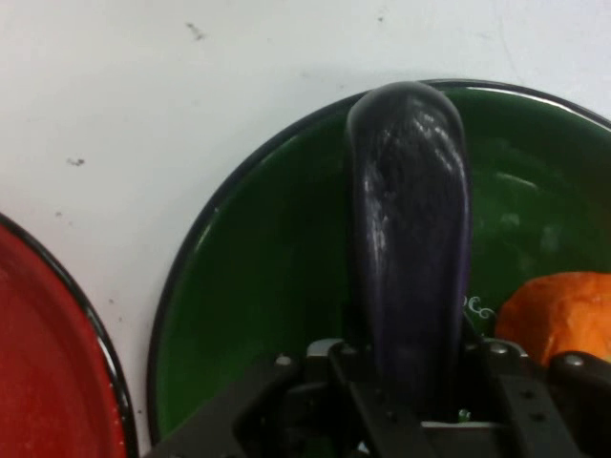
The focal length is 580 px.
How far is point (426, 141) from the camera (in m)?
0.153
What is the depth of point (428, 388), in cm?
15.8
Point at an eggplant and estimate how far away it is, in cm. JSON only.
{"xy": [410, 239], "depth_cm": 15.4}
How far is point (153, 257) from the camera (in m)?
0.253
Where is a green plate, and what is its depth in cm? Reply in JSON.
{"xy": [248, 286], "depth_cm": 23.8}
